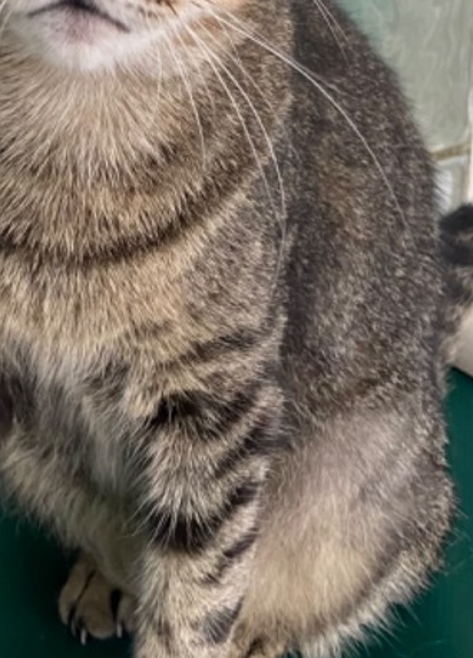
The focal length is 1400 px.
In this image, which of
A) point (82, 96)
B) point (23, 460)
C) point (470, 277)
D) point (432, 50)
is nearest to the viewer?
point (82, 96)

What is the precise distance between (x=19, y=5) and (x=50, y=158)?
0.11 m

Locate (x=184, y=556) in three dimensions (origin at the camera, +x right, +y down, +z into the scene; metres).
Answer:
(-0.03, 0.13, 0.80)

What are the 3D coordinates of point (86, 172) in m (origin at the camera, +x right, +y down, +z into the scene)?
(-0.08, -0.09, 0.76)

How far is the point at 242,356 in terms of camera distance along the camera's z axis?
30.5 inches

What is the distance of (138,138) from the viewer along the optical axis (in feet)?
2.52

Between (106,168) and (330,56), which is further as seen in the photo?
(330,56)

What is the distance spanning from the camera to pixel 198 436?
2.56ft

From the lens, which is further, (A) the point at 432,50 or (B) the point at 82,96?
(A) the point at 432,50

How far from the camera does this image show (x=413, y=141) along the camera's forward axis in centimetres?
101

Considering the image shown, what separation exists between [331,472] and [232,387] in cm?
17

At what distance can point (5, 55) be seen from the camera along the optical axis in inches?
29.9

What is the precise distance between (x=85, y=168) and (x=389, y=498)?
328mm

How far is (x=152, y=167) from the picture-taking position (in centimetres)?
77

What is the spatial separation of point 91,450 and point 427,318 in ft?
0.91

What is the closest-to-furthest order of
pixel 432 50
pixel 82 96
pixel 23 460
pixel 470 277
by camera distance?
1. pixel 82 96
2. pixel 23 460
3. pixel 470 277
4. pixel 432 50

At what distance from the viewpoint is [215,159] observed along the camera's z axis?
78 centimetres

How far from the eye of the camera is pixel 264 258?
791 mm

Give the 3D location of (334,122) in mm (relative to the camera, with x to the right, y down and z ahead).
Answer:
(65, -136, 915)

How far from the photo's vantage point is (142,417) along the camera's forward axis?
2.58ft

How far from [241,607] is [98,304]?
0.22 metres

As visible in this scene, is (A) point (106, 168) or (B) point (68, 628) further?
(B) point (68, 628)

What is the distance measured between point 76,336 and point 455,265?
43 centimetres
